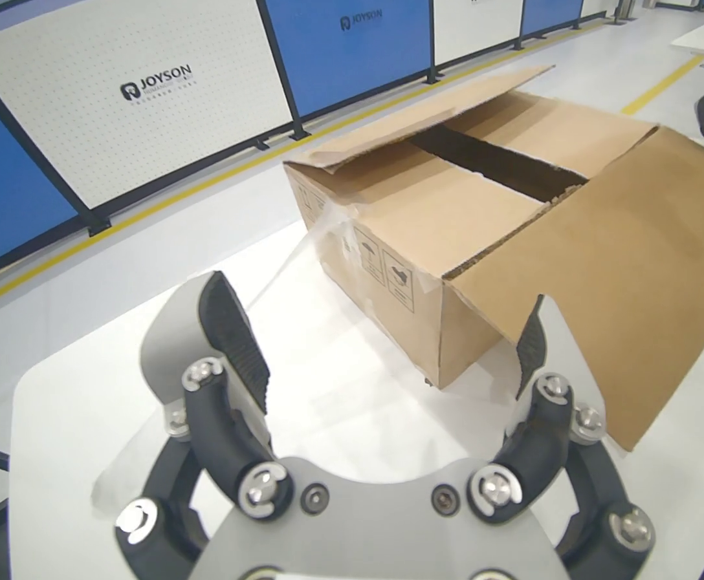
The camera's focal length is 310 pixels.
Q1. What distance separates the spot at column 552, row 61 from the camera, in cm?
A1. 287.6 centimeters from the camera.

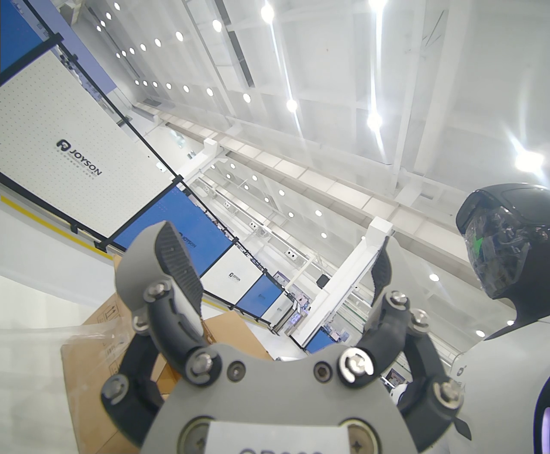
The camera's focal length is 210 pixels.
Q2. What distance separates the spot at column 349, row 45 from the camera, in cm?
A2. 611.4 centimeters from the camera.

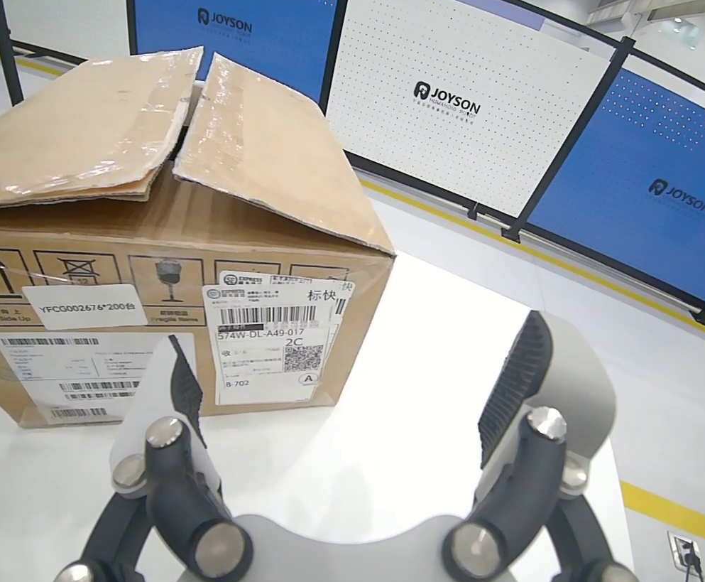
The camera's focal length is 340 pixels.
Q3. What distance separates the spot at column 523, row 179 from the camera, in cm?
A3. 221.5 centimeters from the camera.

